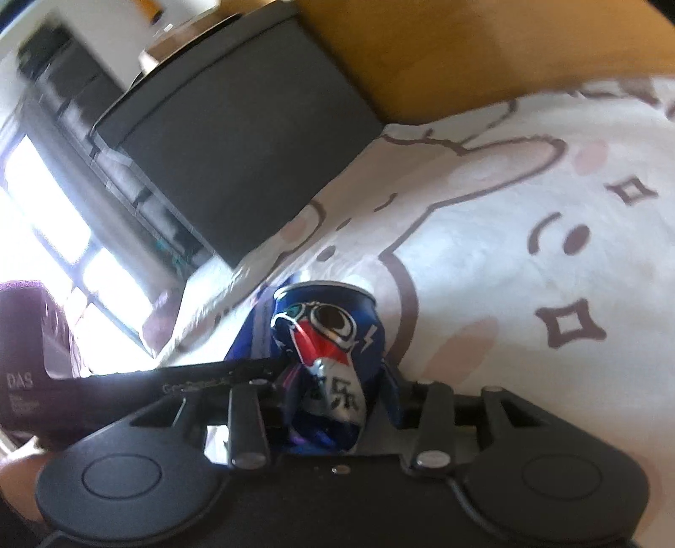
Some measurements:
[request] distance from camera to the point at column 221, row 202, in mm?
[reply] Around 418 millimetres.
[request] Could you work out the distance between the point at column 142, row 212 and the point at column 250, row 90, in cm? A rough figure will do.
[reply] Around 88 centimetres.
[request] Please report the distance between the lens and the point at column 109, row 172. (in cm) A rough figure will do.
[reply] Around 89 centimetres.
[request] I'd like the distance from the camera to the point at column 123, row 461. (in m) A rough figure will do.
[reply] Around 0.05 metres.
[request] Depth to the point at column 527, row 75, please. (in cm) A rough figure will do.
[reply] Around 23 centimetres.
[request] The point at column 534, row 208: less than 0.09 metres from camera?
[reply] No.
